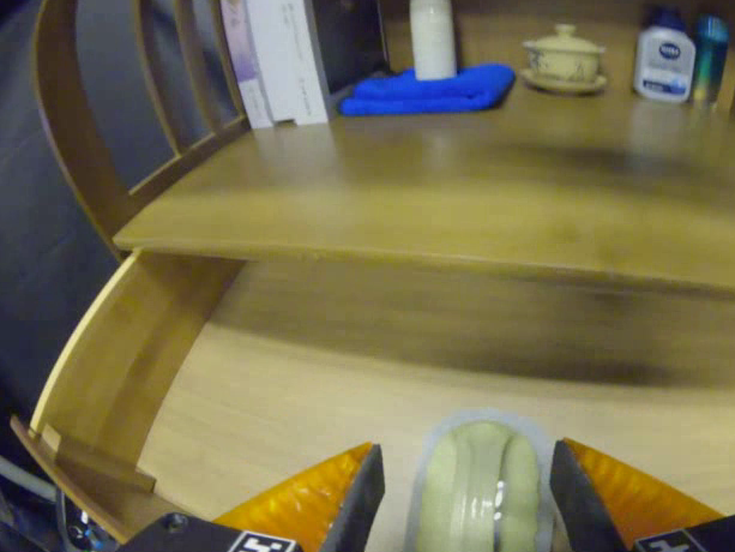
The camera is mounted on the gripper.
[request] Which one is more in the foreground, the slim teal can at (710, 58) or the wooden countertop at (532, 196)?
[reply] The wooden countertop
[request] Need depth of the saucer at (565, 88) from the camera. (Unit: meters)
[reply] About 0.284 meters
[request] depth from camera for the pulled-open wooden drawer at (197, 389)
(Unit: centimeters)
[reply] About 29.5 centimeters
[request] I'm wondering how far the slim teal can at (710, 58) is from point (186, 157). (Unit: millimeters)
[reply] About 533 millimeters
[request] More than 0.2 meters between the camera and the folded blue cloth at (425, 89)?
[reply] Yes
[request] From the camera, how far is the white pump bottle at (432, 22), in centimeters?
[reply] About 30.5 centimeters
